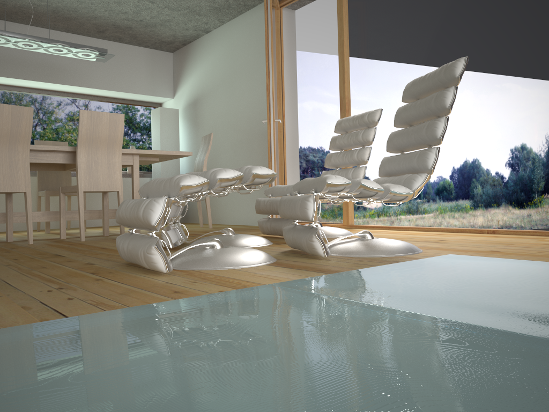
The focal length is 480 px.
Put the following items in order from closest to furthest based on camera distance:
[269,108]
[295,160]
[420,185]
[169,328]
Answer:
[169,328] < [420,185] < [269,108] < [295,160]

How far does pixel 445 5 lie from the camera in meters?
3.67

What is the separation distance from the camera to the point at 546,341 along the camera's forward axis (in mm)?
890

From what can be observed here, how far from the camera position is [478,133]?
347 centimetres

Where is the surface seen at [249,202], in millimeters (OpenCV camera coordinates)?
(-292, 123, 5440)

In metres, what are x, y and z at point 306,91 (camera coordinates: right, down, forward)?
(1.34, -4.15, 19.68)

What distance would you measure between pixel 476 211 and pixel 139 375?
10.5ft

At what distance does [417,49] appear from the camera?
3861mm

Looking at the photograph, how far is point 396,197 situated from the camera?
227 cm

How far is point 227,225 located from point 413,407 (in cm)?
512

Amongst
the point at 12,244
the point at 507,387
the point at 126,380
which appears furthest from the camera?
the point at 12,244

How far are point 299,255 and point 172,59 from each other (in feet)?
17.3

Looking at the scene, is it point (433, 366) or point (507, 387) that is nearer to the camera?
point (507, 387)

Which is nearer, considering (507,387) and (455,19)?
(507,387)

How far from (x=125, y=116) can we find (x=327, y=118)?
46.2ft

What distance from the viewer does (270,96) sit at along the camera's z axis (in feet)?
14.1

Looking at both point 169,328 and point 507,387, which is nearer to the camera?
point 507,387

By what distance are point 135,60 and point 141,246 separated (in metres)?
5.24

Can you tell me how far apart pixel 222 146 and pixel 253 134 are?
665 millimetres

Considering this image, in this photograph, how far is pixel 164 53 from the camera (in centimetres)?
680

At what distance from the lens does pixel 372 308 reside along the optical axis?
119cm

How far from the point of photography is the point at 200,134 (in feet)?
20.6

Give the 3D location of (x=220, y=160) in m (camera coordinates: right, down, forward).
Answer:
(-0.67, -0.39, 5.90)
